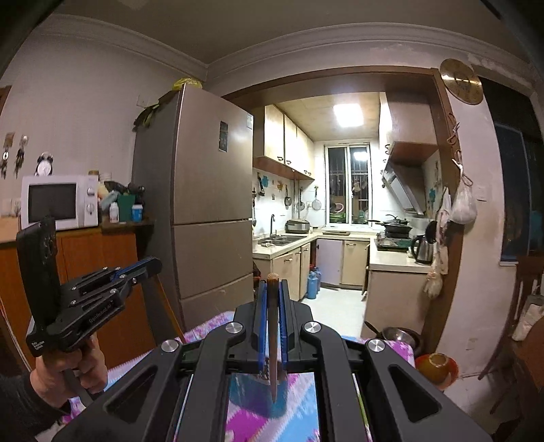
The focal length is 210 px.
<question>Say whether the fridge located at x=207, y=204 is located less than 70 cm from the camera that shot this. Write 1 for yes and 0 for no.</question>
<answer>0</answer>
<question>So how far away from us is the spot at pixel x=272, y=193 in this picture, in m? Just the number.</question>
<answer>2.879</answer>
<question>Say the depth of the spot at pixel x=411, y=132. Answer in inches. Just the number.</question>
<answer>43.9</answer>
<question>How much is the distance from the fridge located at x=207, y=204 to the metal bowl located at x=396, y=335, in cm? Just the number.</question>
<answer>153.9</answer>
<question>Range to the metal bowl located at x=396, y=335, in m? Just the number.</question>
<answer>1.203</answer>
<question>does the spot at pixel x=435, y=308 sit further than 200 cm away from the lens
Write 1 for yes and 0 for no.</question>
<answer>0</answer>
